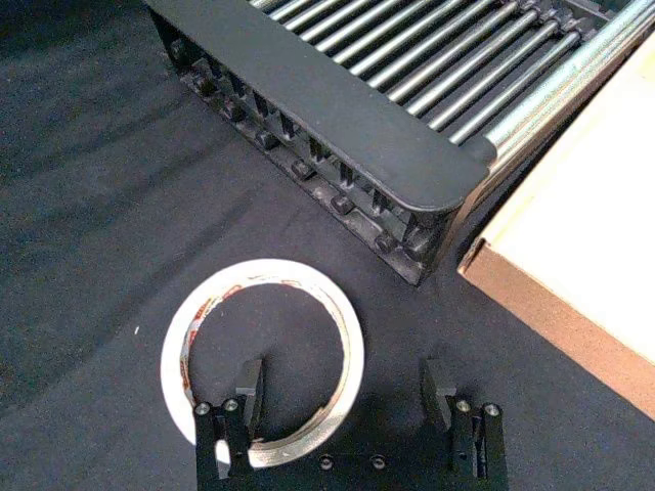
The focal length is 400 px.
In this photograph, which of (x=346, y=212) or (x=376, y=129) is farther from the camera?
(x=346, y=212)

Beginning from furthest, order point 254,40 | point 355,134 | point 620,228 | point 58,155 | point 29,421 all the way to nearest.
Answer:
point 58,155, point 620,228, point 29,421, point 254,40, point 355,134

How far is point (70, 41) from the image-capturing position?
0.306 m

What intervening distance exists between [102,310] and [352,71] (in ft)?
0.667

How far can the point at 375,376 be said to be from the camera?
0.186 m

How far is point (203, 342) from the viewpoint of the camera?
0.646ft

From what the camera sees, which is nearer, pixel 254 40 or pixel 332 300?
pixel 254 40

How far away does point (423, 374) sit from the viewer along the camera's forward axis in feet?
0.608

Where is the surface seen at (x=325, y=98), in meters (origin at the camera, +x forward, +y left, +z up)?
(0.146, 0.002, 0.056)

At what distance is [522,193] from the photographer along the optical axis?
180 mm

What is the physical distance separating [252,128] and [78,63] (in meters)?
0.157

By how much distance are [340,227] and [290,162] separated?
0.164 ft

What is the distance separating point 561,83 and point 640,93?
14.9cm

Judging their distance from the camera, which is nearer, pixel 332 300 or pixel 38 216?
pixel 332 300

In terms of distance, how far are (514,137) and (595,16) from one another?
0.623 ft

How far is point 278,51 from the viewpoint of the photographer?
158 mm

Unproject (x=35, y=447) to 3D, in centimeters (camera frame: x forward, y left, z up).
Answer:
(17.8, 13.1, -8.7)

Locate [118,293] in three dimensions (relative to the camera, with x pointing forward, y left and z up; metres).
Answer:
(0.210, 0.111, -0.022)

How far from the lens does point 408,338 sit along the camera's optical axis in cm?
19.4

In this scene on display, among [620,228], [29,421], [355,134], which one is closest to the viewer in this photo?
[355,134]

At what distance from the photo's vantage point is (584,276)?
20.3cm

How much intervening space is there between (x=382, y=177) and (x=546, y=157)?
0.106 metres

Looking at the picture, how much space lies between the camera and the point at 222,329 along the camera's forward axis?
0.199 metres
